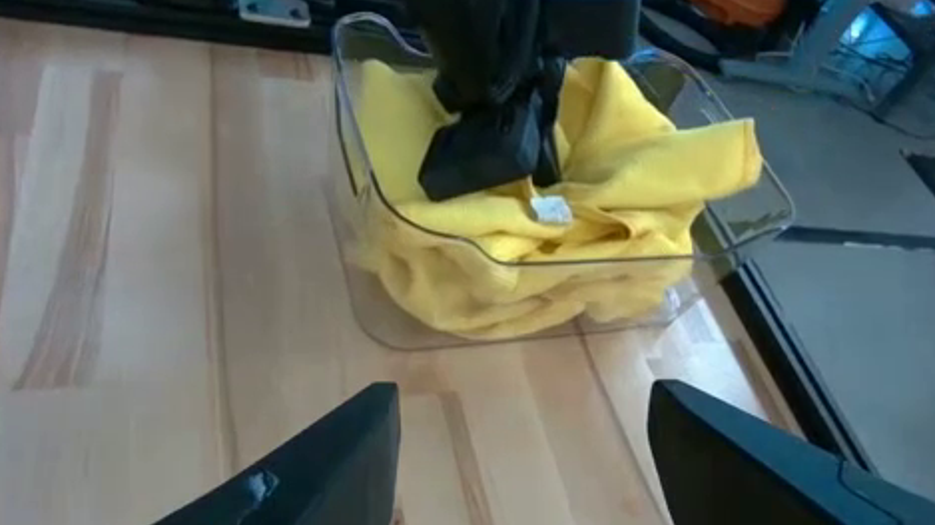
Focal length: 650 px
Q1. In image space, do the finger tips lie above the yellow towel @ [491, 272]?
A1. No.

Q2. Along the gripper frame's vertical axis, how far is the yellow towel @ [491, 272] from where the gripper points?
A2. Down by 0.040 metres.

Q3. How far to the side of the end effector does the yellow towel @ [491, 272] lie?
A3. Left by 0.006 metres.

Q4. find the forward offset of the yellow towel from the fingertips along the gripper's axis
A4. Approximately 0.201 metres.

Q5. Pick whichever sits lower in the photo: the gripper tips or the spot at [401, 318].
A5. The gripper tips.

